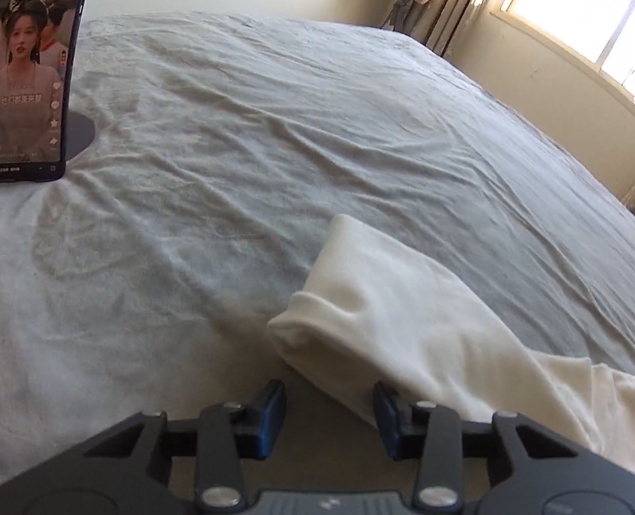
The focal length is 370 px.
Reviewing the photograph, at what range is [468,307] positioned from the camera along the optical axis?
173mm

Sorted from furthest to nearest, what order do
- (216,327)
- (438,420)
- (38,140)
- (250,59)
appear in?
1. (250,59)
2. (38,140)
3. (216,327)
4. (438,420)

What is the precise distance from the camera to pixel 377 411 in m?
0.126

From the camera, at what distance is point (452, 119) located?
2.080ft

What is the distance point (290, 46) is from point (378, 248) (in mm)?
595

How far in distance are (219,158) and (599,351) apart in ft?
1.285

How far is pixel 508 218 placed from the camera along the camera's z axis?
15.58 inches

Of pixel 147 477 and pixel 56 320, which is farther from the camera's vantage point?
pixel 56 320

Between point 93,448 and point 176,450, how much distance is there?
2.4cm

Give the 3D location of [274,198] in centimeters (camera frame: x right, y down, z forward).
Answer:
(-3.0, -4.2, 26.1)

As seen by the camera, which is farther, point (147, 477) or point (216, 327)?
point (216, 327)

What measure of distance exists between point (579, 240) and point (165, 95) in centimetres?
58.8

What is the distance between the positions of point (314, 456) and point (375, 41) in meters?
1.188

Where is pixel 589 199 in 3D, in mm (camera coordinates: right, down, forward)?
(659, -165, 727)

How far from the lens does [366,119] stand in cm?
44.3

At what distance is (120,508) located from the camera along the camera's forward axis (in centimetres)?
4.8

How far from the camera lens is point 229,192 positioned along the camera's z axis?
0.820 ft

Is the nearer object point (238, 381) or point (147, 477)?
point (147, 477)

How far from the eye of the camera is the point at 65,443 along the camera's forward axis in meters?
0.101

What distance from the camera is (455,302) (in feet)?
0.566

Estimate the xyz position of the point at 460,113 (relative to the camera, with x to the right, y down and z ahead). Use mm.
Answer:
(302, -318, 715)

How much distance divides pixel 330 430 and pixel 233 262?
10.6cm

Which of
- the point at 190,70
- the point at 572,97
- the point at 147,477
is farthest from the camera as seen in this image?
the point at 572,97
